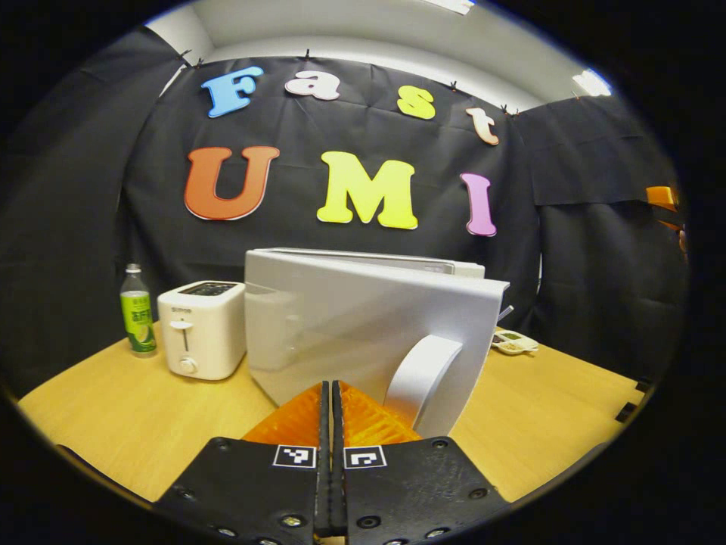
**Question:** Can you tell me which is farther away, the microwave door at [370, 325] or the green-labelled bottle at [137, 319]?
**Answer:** the green-labelled bottle

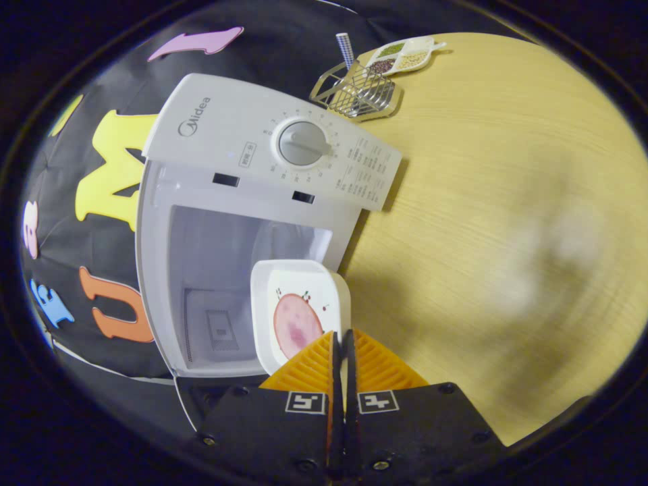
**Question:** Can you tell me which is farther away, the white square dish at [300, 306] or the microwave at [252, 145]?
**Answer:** the white square dish

